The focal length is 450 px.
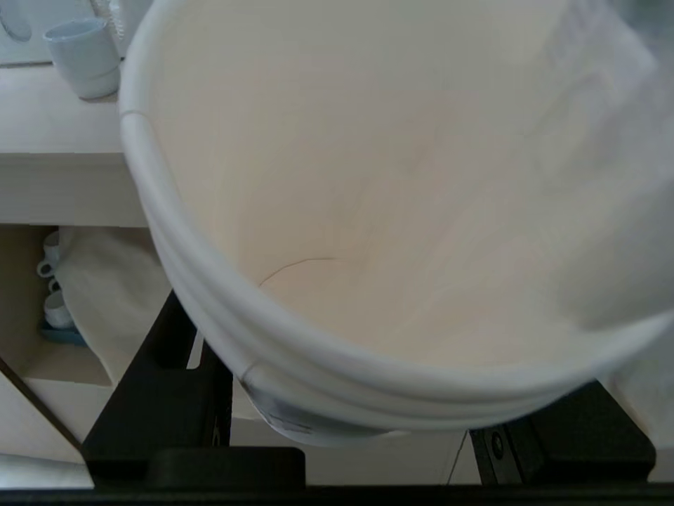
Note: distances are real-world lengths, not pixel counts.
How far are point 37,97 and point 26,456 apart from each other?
1.003 metres

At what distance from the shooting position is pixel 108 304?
0.790 metres

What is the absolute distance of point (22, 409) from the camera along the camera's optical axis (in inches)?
34.72

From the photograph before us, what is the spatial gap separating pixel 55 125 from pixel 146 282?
34.9 centimetres

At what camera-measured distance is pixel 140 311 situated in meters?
0.787

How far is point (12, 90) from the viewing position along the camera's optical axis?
57.7 cm

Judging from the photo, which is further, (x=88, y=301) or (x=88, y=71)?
(x=88, y=301)

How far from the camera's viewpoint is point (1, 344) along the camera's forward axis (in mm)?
776

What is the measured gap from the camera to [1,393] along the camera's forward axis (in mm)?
839

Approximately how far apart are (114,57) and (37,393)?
69.8cm

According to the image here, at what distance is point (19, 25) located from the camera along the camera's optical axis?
0.604 meters

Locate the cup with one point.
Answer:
(383, 176)

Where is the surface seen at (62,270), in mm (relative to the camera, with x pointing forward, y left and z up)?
(802, 511, -31)

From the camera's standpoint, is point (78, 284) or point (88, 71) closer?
point (88, 71)

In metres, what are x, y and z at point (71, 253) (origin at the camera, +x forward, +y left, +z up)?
(0.804, 0.492, 0.000)

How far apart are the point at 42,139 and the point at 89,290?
15.58 inches

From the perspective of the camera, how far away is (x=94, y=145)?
453 millimetres
